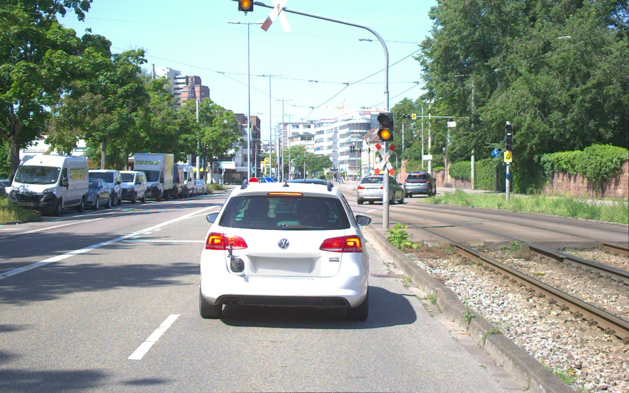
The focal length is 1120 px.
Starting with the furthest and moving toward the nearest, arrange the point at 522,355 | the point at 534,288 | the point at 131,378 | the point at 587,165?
1. the point at 587,165
2. the point at 534,288
3. the point at 522,355
4. the point at 131,378

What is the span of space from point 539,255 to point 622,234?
551cm

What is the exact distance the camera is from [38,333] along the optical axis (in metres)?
10.6

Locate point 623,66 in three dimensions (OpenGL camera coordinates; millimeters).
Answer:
(17825, 7143, -64254)

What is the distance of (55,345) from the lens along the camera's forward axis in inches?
388

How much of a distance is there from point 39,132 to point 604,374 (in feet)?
152

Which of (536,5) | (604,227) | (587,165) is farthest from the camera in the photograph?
(536,5)

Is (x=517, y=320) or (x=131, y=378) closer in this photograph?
(x=131, y=378)

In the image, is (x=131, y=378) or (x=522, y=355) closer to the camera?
(x=131, y=378)

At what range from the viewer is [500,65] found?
69.3m

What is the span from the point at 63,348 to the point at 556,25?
5917cm

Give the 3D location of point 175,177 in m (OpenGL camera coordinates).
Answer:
(-9.21, 1.00, -75.23)

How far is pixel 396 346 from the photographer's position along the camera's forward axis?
10316mm

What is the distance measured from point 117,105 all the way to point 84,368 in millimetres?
62477

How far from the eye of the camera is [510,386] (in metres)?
8.31

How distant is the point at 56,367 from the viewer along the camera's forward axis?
8707 millimetres

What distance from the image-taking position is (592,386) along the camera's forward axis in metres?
7.95

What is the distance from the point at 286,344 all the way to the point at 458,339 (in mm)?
1760

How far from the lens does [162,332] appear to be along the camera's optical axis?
1077cm

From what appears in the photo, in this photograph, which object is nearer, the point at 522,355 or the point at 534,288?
the point at 522,355

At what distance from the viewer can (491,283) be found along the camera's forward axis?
15.9 metres

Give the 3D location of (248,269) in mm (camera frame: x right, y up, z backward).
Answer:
(-612, -727, -10685)

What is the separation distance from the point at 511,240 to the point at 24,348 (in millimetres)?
15610
